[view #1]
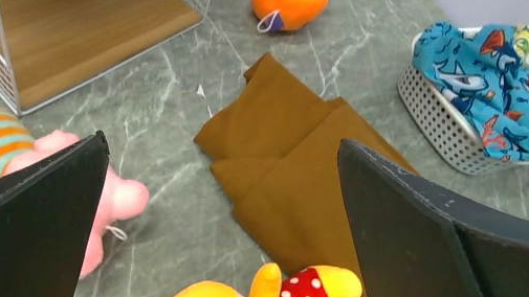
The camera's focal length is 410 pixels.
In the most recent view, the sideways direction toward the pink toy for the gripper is left.
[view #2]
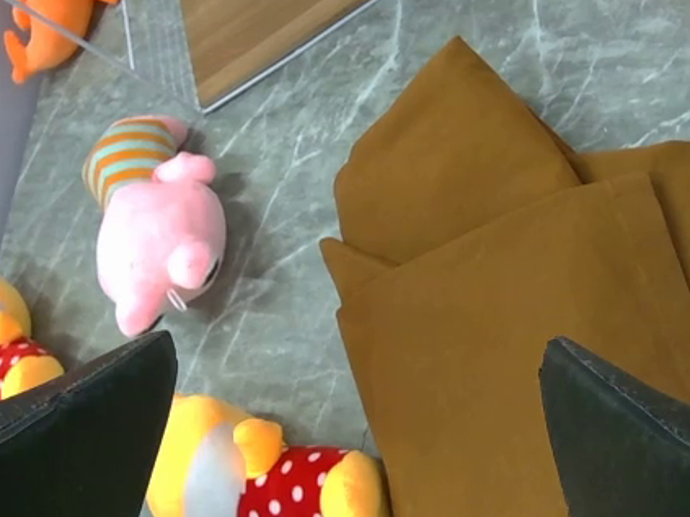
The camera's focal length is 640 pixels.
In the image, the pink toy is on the left.
